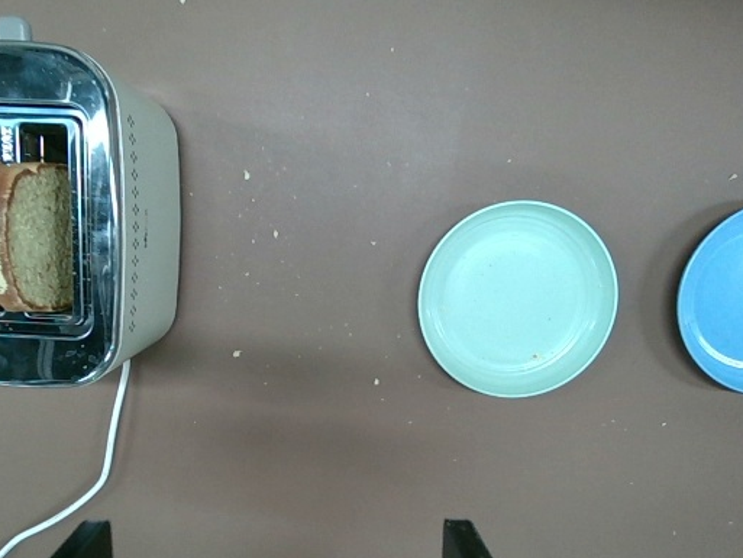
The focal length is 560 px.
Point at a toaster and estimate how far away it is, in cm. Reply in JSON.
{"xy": [144, 212], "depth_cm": 45.0}
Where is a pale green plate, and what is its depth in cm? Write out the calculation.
Pixel: (516, 299)
Edges: (426, 345), (609, 253)
Size in the image = sqrt((609 - 426)**2 + (345 - 253)**2) = 205 px
Actual size ~ 19.9 cm
Distance from the camera = focal length * actual size / size in the image = 560 * 19.9 / 205 = 54.4 cm
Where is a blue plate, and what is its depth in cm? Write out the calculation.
Pixel: (733, 318)
Edges: (724, 221), (724, 386)
Size in the image = 386 - 221 = 165 px
Actual size ~ 16.7 cm
Distance from the camera = focal length * actual size / size in the image = 560 * 16.7 / 165 = 56.7 cm
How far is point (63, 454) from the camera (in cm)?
62.1
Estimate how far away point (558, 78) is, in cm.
54.0
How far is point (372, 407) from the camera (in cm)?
60.1
